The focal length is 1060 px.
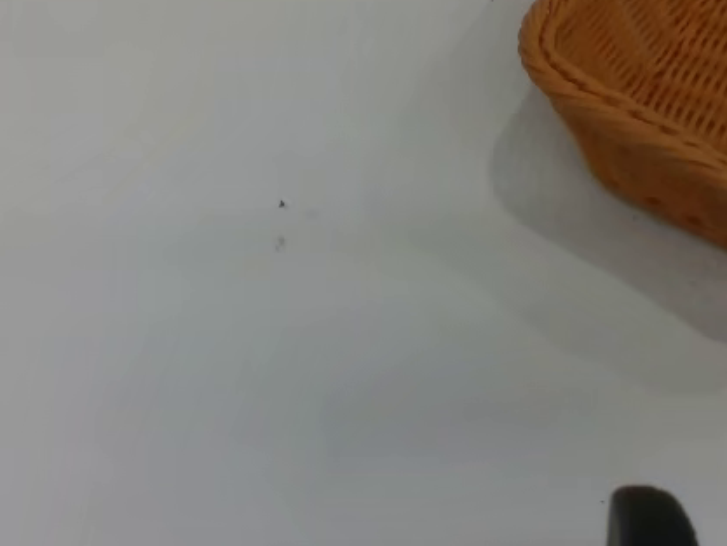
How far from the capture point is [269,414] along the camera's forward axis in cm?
46.7

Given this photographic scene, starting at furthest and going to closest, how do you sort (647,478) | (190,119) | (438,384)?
(190,119) > (438,384) > (647,478)

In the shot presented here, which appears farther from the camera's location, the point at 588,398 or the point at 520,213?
the point at 520,213

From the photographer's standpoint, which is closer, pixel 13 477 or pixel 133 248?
pixel 13 477

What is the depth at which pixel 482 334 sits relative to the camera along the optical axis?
0.473m

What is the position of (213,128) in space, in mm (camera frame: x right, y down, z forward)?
(-74, -72, 544)

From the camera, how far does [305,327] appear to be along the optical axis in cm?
48.5

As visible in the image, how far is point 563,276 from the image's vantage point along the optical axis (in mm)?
482

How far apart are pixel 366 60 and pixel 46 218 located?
0.577 feet

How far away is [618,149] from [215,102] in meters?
0.215

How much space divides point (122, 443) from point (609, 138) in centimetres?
24.3

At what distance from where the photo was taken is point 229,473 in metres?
0.456

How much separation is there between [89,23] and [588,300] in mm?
304

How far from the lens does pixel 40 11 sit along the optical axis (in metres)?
0.593

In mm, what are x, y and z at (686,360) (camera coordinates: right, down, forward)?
(140, 38, 456)

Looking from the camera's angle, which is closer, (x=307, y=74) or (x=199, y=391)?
(x=199, y=391)

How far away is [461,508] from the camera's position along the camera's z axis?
0.436 meters

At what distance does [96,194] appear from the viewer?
53.2 centimetres

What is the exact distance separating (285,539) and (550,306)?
155mm

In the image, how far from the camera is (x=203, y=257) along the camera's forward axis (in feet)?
1.669

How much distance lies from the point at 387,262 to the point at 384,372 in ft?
0.182

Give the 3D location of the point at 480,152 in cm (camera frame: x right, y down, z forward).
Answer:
(5.7, -5.9, 52.0)

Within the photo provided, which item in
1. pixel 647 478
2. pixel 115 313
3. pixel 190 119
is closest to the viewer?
pixel 647 478
